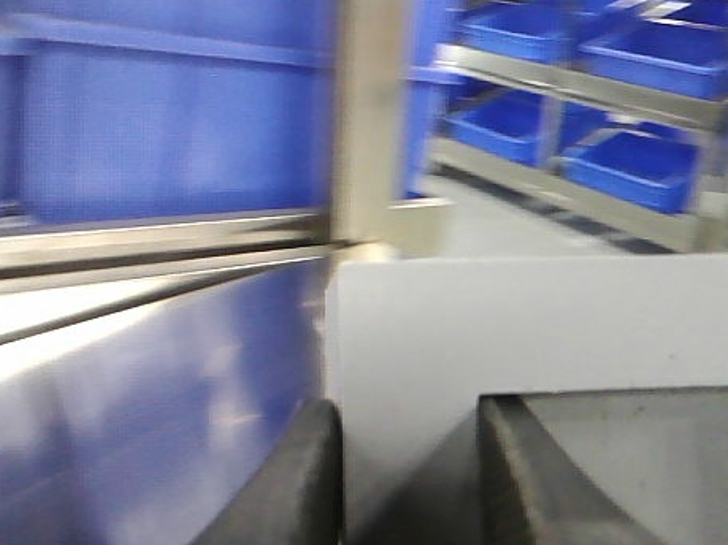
Who is nearer to the camera, the point at (143, 19) or the point at (422, 152)? -> the point at (143, 19)
Compare the depth of the point at (195, 404) and the point at (595, 363); which is closer to the camera? -> the point at (595, 363)
If I'm looking through this camera, how far away is the point at (343, 106)? -> 0.71 meters
